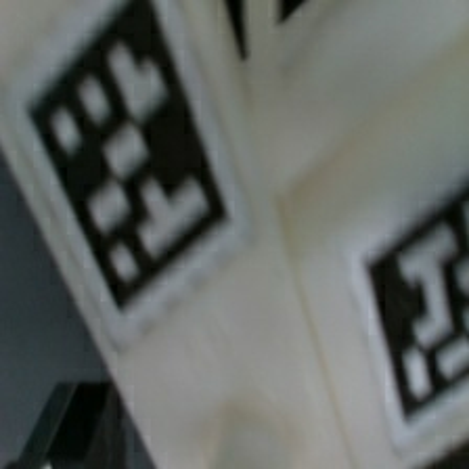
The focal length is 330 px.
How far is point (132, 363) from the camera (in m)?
0.058
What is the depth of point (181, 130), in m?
0.048
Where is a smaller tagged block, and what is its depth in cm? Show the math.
Position in the image: (139, 181)
Edges: (46, 195), (217, 127)
Apparent size = sqrt((217 - 46)**2 + (195 - 127)**2) = 184 px
Physical size ~ 2.7 cm
Distance from the camera = focal length * physical size / apparent size = 330 * 2.7 / 184 = 4.8 cm
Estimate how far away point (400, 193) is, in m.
0.050
